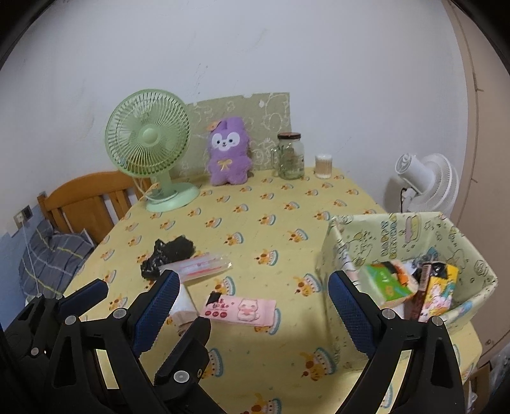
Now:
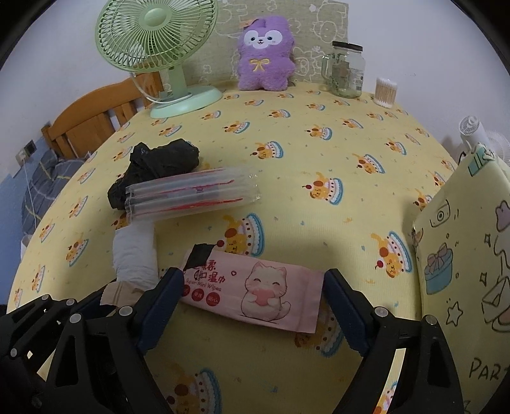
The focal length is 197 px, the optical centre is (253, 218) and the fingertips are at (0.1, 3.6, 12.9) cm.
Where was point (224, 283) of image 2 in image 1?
[228, 307]
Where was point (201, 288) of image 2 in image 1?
[217, 311]
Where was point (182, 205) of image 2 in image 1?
[191, 273]
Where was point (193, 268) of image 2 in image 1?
[211, 303]
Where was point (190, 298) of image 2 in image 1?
[211, 316]
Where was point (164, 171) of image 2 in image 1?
[176, 256]
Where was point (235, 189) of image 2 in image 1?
[217, 262]
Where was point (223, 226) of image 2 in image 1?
[214, 284]
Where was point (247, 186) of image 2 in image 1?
[223, 260]
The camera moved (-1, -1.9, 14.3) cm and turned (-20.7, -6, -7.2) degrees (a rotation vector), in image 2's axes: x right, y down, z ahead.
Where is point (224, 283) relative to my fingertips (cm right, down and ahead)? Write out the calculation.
Same point in image 1: (228, 307)
Lens distortion: too large to triangulate
Estimated depth ~ 11.0 cm
Right of the camera ~ -1.7 cm
Down from the camera ~ 3.8 cm
Offset = (right, down, depth) - fingertips = (-1.7, 3.8, 11.0) - (0.1, 3.6, 12.9) = (-1.8, 0.2, -1.9) cm
Is that point where the fingertips would close? yes
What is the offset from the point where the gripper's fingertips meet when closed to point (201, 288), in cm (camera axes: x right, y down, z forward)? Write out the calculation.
Same point in image 1: (217, 311)
Lens distortion: too large to triangulate
Estimated depth ~ 11.0 cm
Right of the camera ~ -3.1 cm
Down from the camera ~ 4.2 cm
Offset = (right, down, depth) - fingertips = (-3.1, 4.2, 11.0) - (0.1, 3.6, 12.9) = (-3.2, 0.6, -1.9) cm
Is that point where the fingertips would close? maybe
